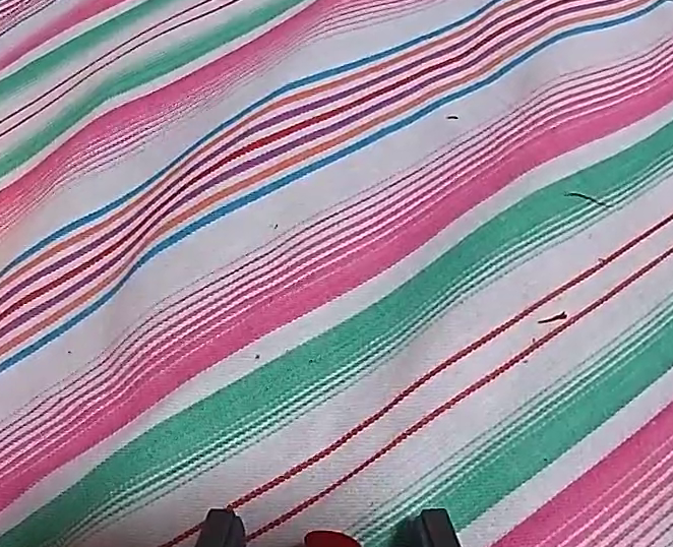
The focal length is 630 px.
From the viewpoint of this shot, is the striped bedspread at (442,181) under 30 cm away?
yes
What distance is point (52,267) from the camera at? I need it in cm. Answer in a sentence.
Along the camera's viewing axis, point (52,267) is 17.4 cm out.
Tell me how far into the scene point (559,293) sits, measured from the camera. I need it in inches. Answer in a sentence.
The estimated depth of point (559,293) from the camera is 5.8 in.
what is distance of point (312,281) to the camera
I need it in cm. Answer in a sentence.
Along the camera's viewing axis, point (312,281) is 15.8 cm out.
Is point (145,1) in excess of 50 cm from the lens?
no
